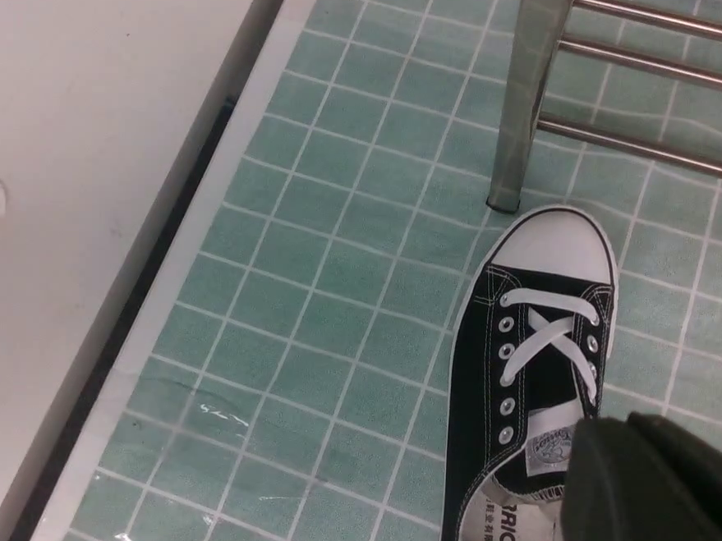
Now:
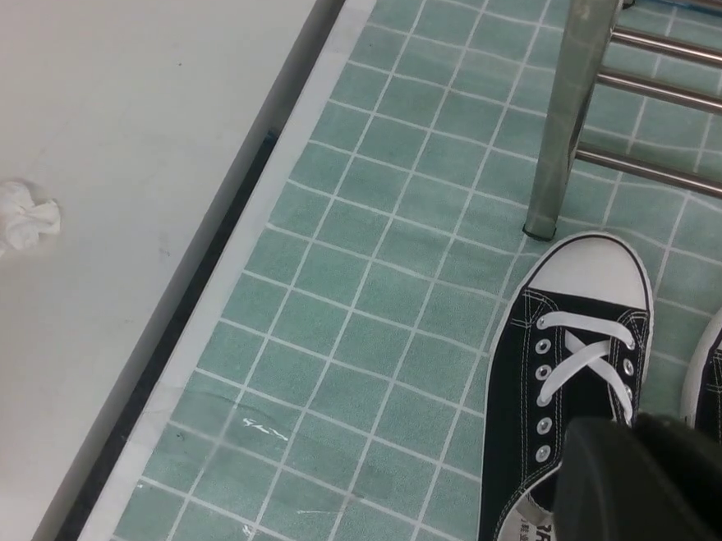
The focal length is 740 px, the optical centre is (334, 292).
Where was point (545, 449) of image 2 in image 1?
[508, 431]
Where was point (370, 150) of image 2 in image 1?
[329, 123]
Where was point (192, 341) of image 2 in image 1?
[148, 325]
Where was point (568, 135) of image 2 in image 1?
[530, 104]
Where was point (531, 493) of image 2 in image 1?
[494, 475]
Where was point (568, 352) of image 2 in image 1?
[532, 330]
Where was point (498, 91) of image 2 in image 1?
[460, 59]
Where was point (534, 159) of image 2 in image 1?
[495, 129]
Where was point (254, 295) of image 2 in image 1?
[211, 277]
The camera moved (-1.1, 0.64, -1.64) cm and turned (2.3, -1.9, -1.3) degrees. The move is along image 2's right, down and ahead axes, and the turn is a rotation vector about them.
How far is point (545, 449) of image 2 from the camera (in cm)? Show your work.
In image 1: (508, 431)
Lens distortion: small
With the camera's turn undone = (508, 431) rotated by (-2.3, 1.9, 1.3) degrees = (532, 468)
Disparity in y = 468 - 449 = 19 px
Pixels from centre = 468 - 292 = 176 px
Depth = (focal length * move down - pixels from centre * move ahead) / disparity = (740 * 0.64 - 176 * (-1.64)) / 19 = (473.6 - (-288.64)) / 19 = 762.24 / 19 = 40.1 cm
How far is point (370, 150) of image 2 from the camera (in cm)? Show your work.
In image 1: (329, 123)
Lens distortion: small
With the camera's turn undone = (329, 123) rotated by (-2.3, 1.9, 1.3) degrees = (357, 154)
Disparity in x = 357 - 370 = -13 px
Pixels from centre = 357 - 334 = 23 px
Depth = (focal length * move right - pixels from centre * move ahead) / disparity = (740 * (-1.1) - 23 * (-1.64)) / (-13) = (-814 - (-37.72)) / (-13) = -776.28 / (-13) = 59.7 cm
